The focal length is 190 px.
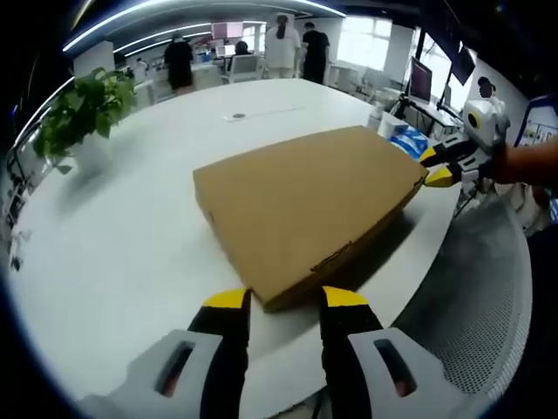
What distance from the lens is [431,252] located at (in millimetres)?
233

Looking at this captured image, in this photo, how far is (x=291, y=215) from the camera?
150 mm

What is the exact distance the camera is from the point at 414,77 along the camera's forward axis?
0.586 metres

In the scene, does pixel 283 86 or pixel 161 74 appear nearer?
pixel 283 86

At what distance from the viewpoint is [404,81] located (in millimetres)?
2859

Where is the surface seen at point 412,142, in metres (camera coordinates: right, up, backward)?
(0.362, 0.186, -0.409)

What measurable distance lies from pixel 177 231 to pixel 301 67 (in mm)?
3148

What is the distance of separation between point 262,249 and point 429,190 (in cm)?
42.5

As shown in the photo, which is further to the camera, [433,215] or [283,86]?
[283,86]

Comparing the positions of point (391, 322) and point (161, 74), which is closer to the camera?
point (391, 322)

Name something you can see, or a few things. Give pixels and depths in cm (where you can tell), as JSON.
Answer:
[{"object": "shoe box", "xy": [306, 204], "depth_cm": 15.8}, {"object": "potted plant", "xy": [83, 109]}]

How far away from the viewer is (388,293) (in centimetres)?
19.2

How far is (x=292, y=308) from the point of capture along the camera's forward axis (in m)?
0.181

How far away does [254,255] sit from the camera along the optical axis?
0.412 ft

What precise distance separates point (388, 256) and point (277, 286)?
0.193 m

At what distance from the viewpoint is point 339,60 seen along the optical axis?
3687 millimetres

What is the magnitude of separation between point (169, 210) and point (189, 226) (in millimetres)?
56

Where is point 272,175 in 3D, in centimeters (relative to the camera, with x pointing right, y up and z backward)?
(-1.3, 3.3, -17.9)
